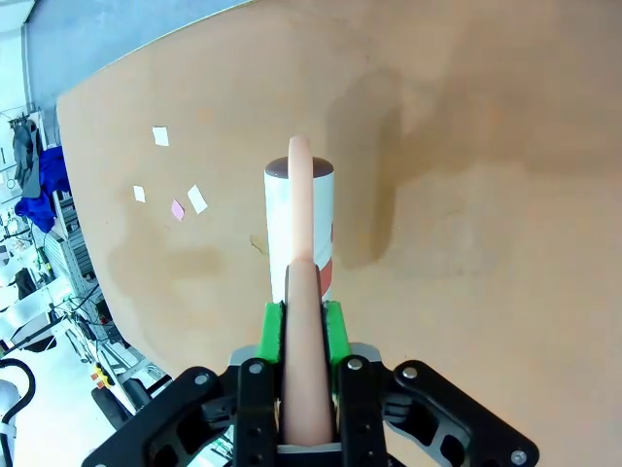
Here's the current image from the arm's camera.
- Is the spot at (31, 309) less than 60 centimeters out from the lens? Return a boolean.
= false
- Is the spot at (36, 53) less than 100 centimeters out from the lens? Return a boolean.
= false
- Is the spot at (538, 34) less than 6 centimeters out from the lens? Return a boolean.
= false
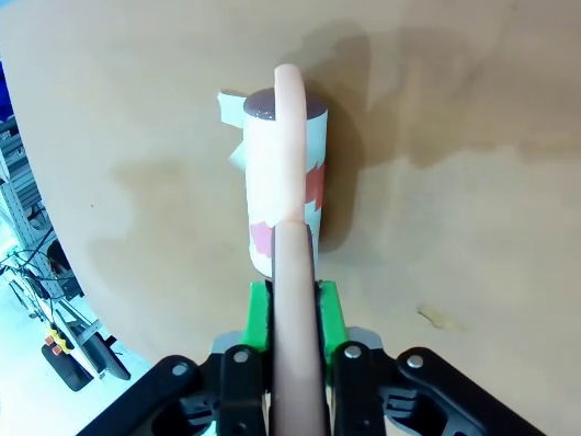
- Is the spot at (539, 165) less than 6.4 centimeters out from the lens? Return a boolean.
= false
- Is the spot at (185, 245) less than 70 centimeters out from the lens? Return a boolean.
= true
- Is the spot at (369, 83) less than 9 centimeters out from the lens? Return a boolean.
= false
